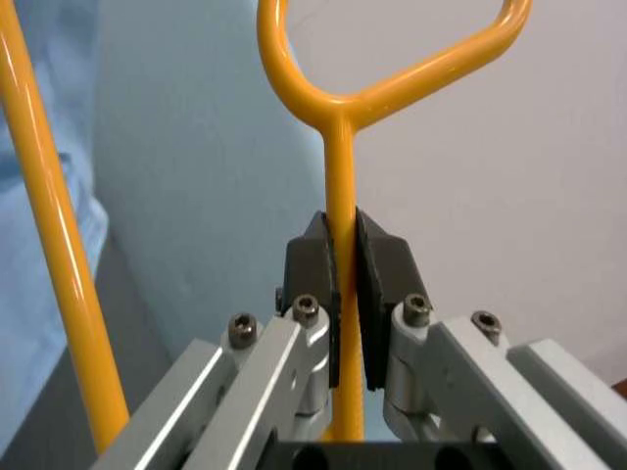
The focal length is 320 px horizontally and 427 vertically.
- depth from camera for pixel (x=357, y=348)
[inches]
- I'd estimate 5 in.
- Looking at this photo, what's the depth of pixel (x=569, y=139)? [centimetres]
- 57 cm, roughly.
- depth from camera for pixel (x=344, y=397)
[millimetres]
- It's roughly 123 mm from the lens.
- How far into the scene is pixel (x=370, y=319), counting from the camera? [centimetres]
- The depth is 10 cm.
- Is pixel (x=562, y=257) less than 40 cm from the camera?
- No.
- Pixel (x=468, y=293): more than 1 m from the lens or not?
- No.
